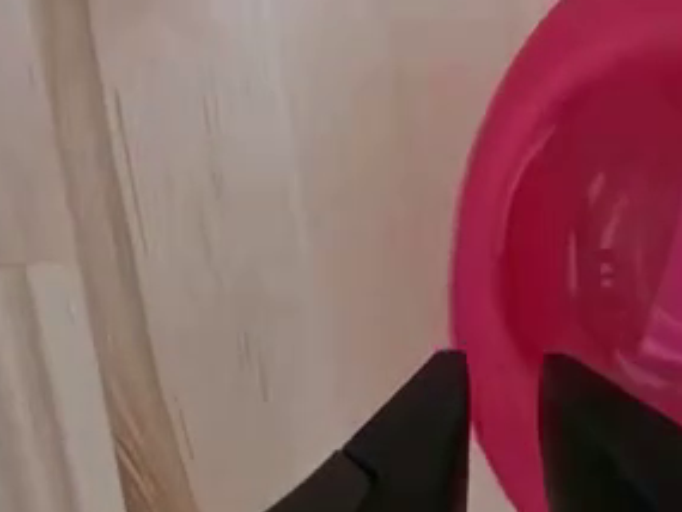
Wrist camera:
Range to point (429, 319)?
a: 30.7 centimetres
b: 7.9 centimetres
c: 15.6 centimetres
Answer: c
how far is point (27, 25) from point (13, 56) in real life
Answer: 0.6 centimetres
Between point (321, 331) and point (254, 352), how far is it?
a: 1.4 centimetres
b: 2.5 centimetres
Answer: a
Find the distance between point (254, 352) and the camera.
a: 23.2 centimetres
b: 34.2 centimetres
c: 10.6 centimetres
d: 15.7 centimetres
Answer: d
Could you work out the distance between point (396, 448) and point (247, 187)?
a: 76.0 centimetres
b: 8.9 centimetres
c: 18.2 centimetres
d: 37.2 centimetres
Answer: b
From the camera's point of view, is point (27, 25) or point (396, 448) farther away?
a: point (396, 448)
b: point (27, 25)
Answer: b
